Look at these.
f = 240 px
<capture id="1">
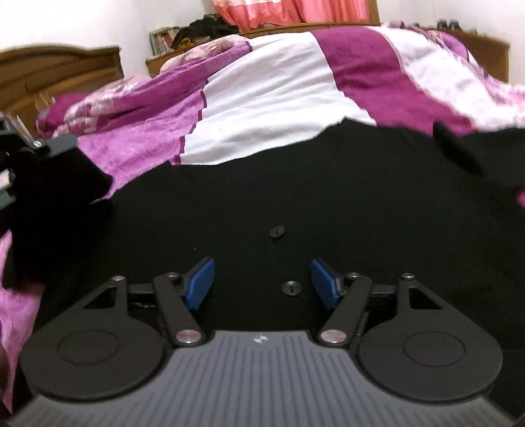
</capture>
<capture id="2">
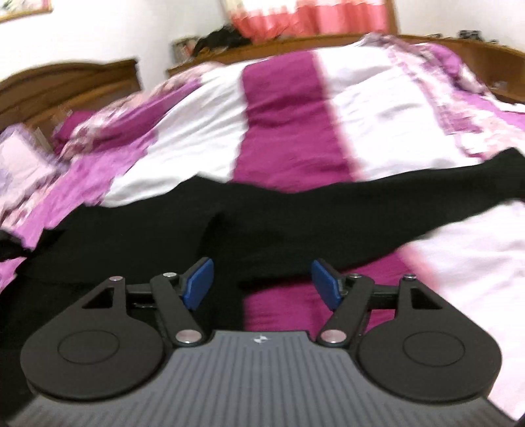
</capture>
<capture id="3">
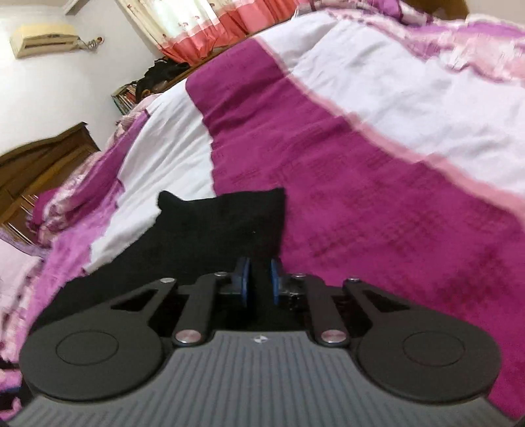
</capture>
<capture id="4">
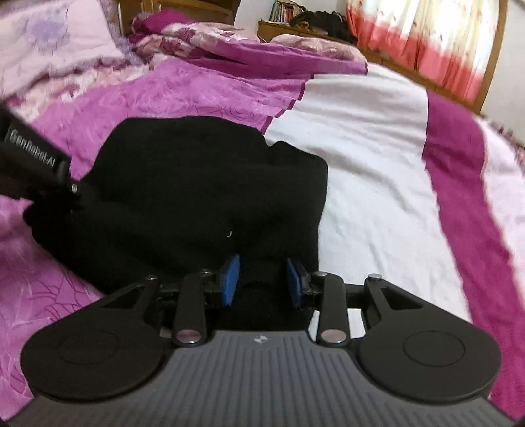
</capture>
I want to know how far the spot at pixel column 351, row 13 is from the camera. 170.4 centimetres
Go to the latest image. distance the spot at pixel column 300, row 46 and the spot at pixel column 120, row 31 71.9 centimetres
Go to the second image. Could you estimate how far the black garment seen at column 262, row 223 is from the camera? 24.7 centimetres
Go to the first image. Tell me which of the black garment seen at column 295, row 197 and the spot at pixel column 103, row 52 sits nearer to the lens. the black garment seen at column 295, row 197
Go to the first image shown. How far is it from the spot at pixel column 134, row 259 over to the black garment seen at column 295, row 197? 14.9 centimetres
